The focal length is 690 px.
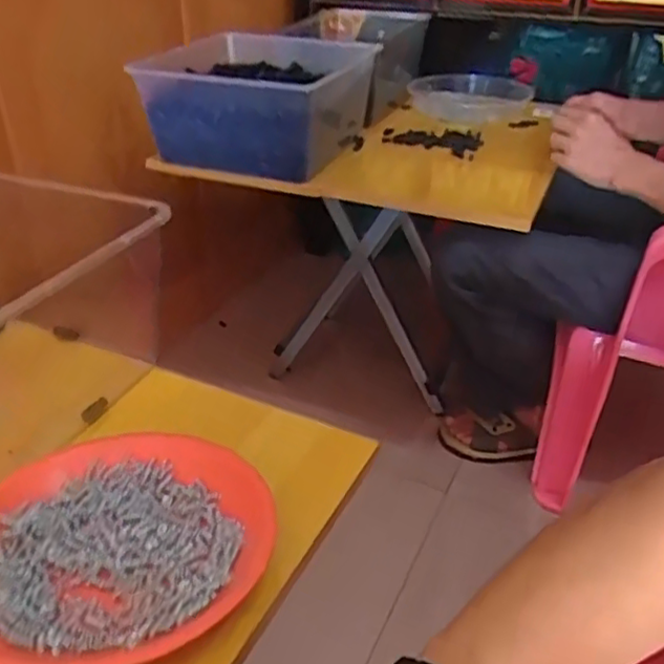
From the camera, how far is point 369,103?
49.58 inches

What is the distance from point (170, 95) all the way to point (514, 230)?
1.720 feet

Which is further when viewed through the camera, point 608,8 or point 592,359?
point 608,8

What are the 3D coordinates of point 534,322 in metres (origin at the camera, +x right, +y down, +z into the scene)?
(0.299, -0.014, 1.020)

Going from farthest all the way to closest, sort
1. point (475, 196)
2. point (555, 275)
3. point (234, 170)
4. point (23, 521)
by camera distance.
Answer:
point (475, 196), point (234, 170), point (555, 275), point (23, 521)

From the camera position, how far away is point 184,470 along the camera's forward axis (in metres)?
0.491

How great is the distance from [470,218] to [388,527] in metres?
0.522

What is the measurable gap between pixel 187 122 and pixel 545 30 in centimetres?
93.4

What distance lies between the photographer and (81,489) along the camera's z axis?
0.475m

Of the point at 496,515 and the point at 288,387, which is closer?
the point at 496,515

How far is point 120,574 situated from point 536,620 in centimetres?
24.7

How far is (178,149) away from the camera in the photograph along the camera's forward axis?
1.080 meters

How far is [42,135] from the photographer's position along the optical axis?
1.189 meters

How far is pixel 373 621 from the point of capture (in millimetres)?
1036

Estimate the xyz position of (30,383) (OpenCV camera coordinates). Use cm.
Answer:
(-25.1, 4.3, 57.6)

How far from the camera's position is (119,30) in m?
1.192

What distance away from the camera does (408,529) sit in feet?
3.758

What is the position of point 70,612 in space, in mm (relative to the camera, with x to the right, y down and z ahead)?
(-149, 160, 392)

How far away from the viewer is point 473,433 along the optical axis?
4.120 ft

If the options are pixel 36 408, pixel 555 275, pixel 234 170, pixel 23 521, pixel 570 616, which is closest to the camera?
pixel 570 616

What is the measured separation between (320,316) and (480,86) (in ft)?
1.928

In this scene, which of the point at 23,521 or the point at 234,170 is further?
the point at 234,170

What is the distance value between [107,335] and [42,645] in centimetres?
34.4
